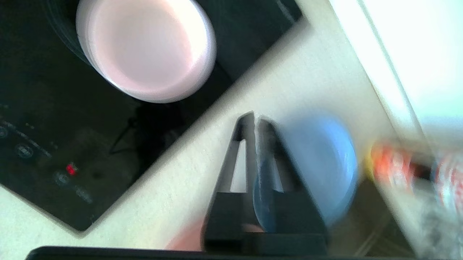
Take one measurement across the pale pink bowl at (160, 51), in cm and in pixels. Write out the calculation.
True size ≈ 15.6 cm
Endpoints: (84, 51), (215, 51)
Size in pixels = 215 - 84 = 131 px
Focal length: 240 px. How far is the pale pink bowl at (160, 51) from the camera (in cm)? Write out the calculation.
Depth = focal length × true size / size in pixels = 240 × 15.6 / 131 = 28.6 cm
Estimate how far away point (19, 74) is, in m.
0.256
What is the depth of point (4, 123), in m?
0.259
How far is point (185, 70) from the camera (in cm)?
30.3
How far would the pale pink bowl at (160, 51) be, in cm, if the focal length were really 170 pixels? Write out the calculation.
Depth = focal length × true size / size in pixels = 170 × 15.6 / 131 = 20.2 cm
